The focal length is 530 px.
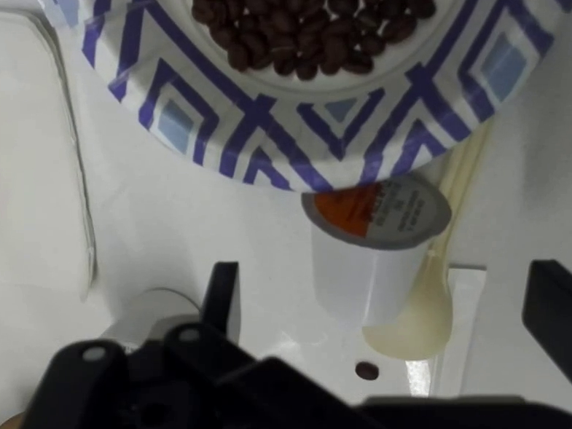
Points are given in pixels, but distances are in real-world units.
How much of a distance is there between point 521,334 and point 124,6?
19.3 cm

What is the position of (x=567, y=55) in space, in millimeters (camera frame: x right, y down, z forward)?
(91, -51, 173)

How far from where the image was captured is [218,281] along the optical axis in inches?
5.57

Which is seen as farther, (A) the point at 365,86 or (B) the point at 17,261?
(B) the point at 17,261

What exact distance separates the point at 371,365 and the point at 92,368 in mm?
166

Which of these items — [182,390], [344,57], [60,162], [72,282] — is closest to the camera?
[182,390]

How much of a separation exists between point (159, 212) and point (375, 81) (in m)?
0.109

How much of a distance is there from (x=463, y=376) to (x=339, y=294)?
91 mm

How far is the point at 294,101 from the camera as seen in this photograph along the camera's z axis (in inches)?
7.31

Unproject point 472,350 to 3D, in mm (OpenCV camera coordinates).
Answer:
(79, 58, 227)

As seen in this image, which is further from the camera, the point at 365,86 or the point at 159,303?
the point at 159,303

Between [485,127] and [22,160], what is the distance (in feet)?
0.629

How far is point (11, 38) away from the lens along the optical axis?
211 millimetres

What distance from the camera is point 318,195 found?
0.179 meters

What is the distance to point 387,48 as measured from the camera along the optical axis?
178mm

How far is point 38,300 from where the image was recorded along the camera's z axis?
0.889ft

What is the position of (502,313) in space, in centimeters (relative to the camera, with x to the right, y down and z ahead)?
(8.7, 4.0, 21.7)

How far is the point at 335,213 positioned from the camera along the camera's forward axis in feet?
0.565

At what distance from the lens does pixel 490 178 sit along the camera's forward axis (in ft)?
0.641

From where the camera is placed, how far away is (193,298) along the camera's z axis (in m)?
0.249

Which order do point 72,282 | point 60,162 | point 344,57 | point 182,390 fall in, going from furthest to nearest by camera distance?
1. point 72,282
2. point 60,162
3. point 344,57
4. point 182,390

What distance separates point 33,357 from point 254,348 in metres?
0.128
